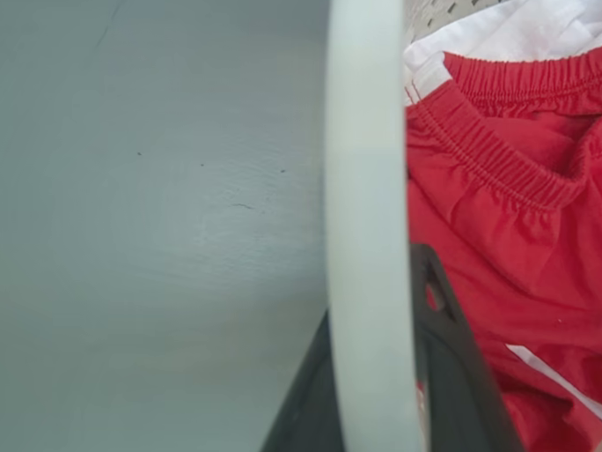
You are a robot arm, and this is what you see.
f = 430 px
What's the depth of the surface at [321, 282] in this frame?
22.3 cm
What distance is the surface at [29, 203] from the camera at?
23.2 cm
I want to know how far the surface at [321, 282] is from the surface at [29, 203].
14.6 cm
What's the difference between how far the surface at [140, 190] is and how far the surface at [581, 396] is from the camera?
6.7 cm
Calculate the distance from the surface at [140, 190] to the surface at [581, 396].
22.9 cm
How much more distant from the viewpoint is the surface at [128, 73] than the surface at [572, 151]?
8.0 cm
